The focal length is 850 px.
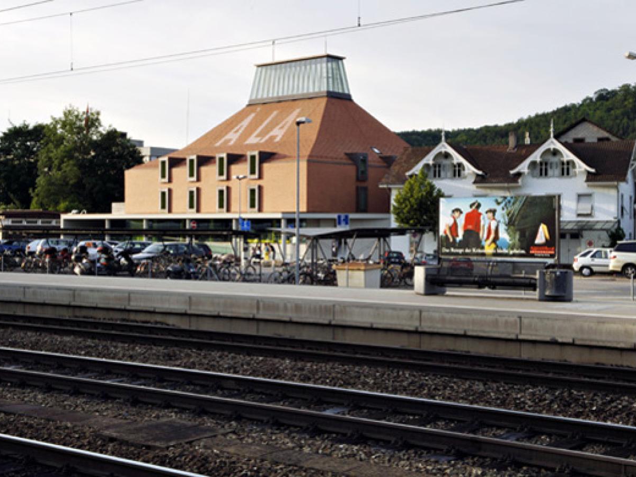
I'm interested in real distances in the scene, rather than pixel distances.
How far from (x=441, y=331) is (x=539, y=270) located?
5.14 metres

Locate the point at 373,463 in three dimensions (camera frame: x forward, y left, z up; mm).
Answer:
(8609, -558, -2266)

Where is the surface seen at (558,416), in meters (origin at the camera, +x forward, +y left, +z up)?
(10.85, -3.06, -2.26)

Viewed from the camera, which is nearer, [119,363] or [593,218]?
[119,363]

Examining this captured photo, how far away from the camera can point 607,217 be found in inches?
2421

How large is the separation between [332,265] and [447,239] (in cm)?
896

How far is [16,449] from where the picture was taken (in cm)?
880

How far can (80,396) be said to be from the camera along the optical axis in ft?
39.7

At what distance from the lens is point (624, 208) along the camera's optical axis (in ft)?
211

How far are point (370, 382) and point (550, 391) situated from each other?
268 cm

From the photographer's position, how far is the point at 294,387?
38.8 feet

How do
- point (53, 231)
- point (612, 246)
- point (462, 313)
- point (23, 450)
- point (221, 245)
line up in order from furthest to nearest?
point (221, 245) > point (612, 246) > point (53, 231) > point (462, 313) > point (23, 450)

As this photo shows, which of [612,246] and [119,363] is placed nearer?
[119,363]

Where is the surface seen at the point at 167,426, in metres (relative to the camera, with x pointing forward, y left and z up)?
(10.10, 1.78, -2.22)

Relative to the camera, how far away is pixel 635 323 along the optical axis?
15.1 metres

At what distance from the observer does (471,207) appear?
28.1 metres

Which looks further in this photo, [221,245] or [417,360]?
[221,245]

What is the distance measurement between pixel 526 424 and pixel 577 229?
2147 inches

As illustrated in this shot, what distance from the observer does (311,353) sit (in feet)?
51.4

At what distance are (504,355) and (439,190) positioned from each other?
50.7m

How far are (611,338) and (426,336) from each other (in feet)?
12.5

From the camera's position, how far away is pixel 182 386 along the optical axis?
41.9 feet

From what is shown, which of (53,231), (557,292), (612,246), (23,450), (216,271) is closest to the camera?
(23,450)
